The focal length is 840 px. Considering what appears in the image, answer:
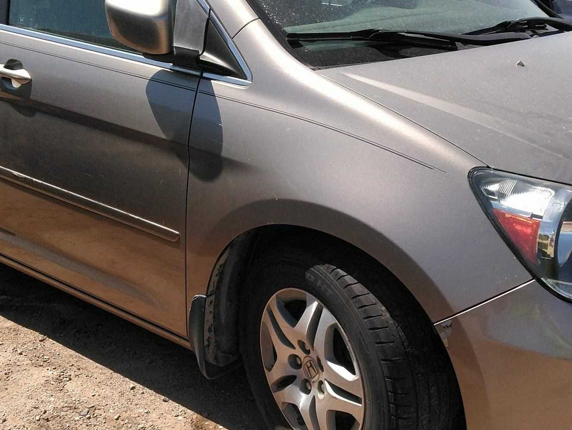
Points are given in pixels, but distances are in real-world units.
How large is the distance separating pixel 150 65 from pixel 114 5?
0.24 m

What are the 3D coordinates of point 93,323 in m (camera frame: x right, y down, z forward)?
(-0.86, 0.48, 3.75)

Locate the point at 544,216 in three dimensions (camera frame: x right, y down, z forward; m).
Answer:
(0.63, 0.00, 2.06)

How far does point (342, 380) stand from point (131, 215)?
933 mm

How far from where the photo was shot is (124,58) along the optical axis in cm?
281

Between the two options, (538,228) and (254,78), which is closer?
(538,228)

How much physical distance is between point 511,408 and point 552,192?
0.55 meters

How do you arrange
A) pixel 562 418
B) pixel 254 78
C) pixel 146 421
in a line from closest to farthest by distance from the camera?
pixel 562 418
pixel 254 78
pixel 146 421

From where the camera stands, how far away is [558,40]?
3.14 meters

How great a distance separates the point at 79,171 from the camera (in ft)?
9.67

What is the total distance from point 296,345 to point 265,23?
979 mm

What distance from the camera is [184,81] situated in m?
2.64

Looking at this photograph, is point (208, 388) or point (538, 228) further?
point (208, 388)

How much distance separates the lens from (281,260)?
248cm

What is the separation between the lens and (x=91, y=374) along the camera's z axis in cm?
332

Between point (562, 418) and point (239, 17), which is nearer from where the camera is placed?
point (562, 418)

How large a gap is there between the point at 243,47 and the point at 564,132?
963 mm

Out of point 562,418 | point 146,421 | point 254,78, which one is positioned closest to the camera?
point 562,418

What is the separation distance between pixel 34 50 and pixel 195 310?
116 cm

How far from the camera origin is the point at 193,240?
265 cm

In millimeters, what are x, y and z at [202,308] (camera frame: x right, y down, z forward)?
(-266, 297, 2679)

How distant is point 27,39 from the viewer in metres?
3.10

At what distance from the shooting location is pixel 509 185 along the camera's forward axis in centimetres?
212
